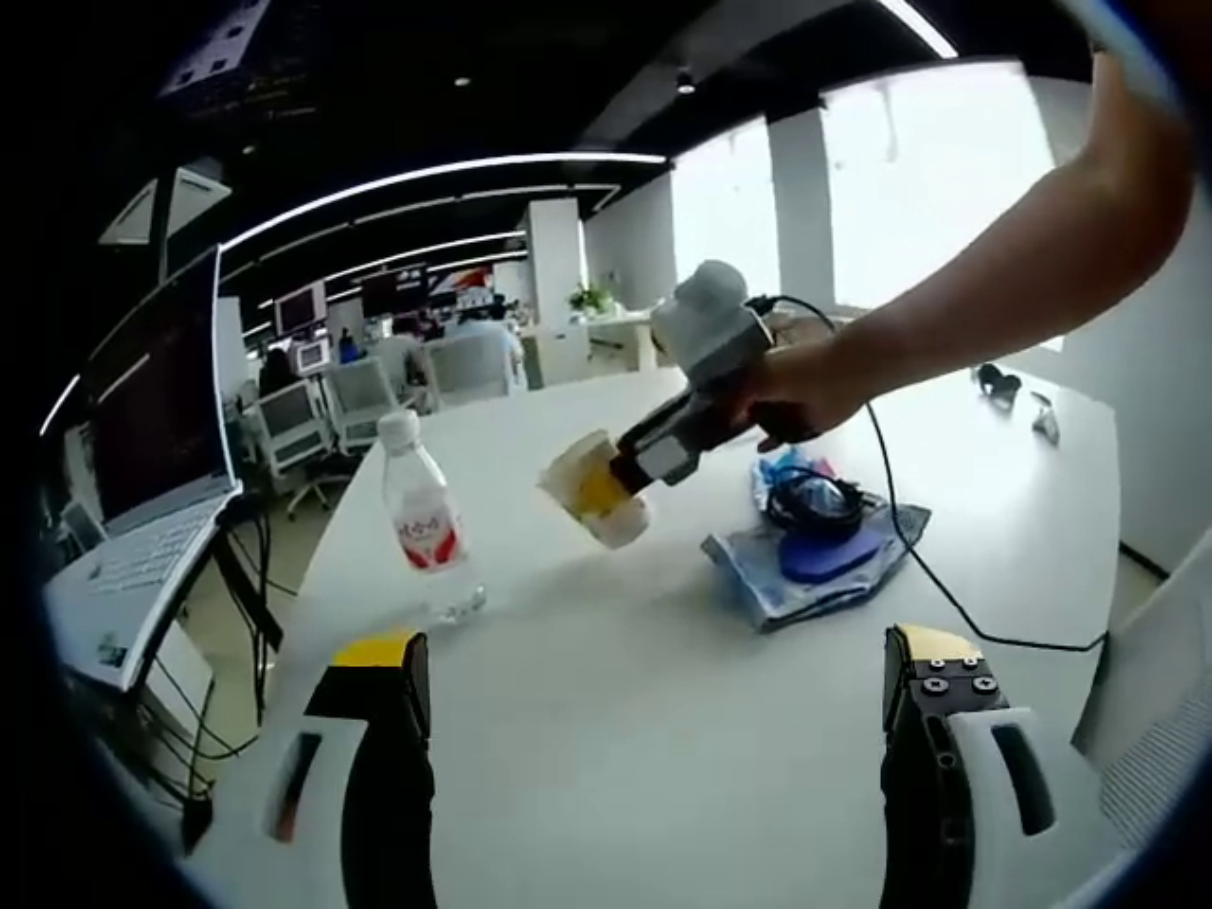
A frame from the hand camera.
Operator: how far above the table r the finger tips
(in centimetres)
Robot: The drop is 13.7 cm.
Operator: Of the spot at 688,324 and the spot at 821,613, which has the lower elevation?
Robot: The spot at 821,613 is lower.
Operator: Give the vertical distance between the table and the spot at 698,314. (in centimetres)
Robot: It's 21.6 cm up.
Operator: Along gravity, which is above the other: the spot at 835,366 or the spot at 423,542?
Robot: It's the spot at 835,366.
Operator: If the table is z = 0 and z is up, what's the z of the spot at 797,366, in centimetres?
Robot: It's 18.3 cm up.
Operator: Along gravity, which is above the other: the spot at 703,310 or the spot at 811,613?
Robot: The spot at 703,310 is higher.
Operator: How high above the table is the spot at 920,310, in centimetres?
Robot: Its height is 22.8 cm.
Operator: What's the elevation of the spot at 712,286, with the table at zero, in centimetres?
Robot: It's 23.5 cm up.
